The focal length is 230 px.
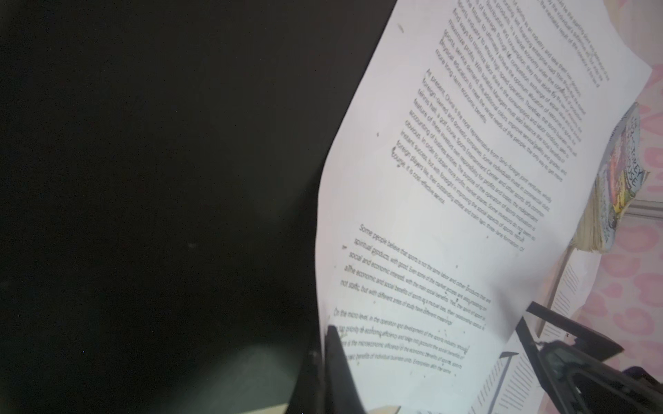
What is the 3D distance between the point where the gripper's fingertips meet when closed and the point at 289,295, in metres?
0.021

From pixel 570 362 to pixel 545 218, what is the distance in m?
0.093

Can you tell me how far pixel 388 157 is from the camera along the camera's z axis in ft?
0.358

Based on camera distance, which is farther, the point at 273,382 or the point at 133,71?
the point at 273,382

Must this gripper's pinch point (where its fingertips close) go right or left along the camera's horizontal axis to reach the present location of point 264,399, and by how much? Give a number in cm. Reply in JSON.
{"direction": "left", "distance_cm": 2.4}

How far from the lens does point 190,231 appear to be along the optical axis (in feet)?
0.234

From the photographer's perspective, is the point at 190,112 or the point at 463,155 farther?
the point at 463,155

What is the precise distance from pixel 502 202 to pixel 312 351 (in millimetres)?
155

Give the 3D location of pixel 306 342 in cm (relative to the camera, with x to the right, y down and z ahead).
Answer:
(-0.7, 5.7, 10.4)

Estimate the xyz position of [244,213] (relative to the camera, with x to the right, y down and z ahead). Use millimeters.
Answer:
(-27, 2, 79)

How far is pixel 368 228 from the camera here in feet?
0.362

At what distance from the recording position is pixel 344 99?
0.092m

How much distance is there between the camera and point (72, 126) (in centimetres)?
5.4

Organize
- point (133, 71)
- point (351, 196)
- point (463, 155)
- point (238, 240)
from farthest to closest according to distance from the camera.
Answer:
point (463, 155) → point (351, 196) → point (238, 240) → point (133, 71)

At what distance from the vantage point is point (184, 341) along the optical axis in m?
0.076

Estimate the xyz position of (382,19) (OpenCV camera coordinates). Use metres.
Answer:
(0.025, -0.072, 0.095)

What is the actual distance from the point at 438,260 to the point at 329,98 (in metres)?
0.108

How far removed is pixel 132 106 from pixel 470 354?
23.6 centimetres

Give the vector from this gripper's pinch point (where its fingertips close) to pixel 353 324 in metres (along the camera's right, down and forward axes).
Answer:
(0.016, 0.004, 0.021)

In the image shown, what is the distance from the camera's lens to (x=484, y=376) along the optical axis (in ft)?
0.635

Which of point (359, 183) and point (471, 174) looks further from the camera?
point (471, 174)

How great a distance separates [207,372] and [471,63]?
0.182 metres

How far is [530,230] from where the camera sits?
176 millimetres

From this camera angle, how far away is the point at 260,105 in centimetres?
7.6

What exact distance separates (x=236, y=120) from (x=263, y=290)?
5.7 centimetres

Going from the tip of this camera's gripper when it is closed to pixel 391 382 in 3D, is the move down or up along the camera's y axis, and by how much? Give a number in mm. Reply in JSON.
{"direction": "down", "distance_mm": 48}

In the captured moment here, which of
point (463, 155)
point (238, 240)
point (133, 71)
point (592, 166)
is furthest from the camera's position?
point (592, 166)
